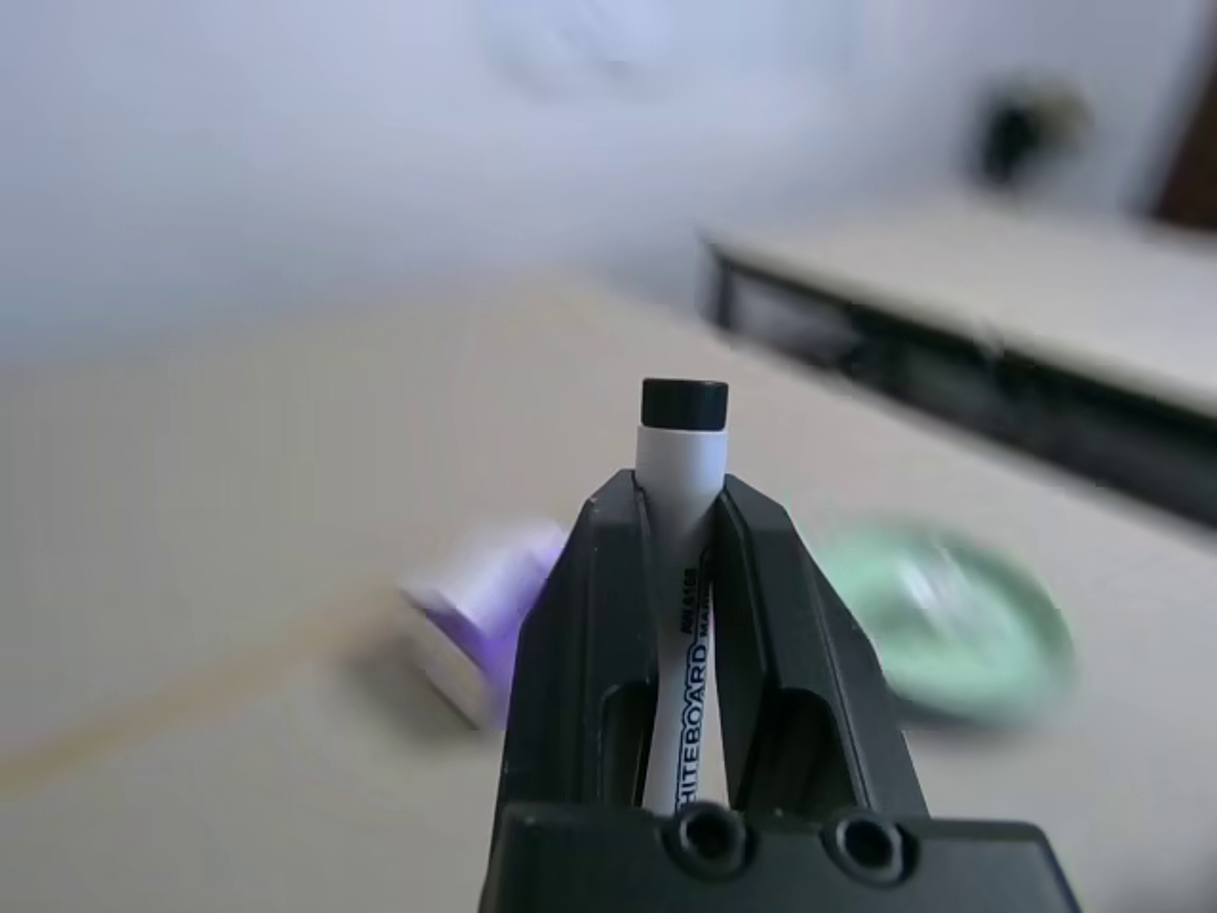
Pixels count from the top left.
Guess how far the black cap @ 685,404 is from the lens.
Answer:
5 in.
